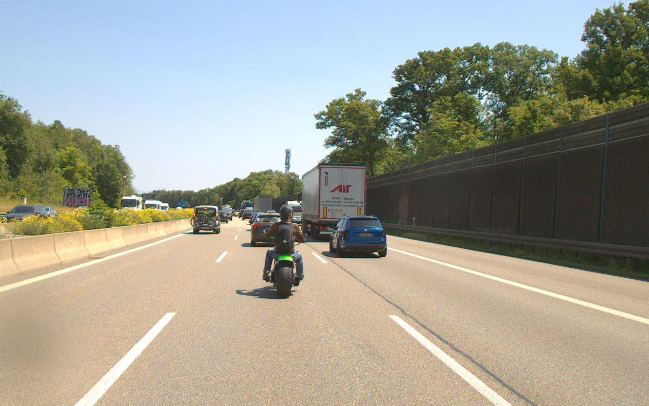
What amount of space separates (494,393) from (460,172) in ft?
126

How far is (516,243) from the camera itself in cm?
3256

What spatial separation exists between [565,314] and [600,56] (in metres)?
70.7

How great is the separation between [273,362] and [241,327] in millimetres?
2350

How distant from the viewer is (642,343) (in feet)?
30.1

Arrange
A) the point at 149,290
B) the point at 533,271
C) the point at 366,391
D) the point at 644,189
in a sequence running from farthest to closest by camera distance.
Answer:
the point at 644,189 > the point at 533,271 > the point at 149,290 > the point at 366,391

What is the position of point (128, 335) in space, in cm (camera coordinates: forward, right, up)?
(900, -244, -158)

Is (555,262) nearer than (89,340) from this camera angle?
No

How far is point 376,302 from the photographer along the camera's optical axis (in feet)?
42.1

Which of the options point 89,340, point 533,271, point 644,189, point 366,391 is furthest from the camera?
point 644,189

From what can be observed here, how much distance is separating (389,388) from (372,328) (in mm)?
3480

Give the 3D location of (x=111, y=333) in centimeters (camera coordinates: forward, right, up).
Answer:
(909, -268, -157)

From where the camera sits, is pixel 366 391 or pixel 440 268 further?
pixel 440 268

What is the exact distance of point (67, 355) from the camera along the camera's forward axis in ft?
25.1

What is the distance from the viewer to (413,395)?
6.30 meters

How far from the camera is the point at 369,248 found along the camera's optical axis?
26.0 m

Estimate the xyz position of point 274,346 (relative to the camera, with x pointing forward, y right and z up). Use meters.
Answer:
(8.40, -0.57, -1.57)

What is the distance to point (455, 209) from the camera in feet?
147

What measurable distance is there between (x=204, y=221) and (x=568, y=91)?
4569 cm

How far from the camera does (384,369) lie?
737 centimetres

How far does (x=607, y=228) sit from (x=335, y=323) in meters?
18.2

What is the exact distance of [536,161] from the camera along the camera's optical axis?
32.5m

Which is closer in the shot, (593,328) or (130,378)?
(130,378)
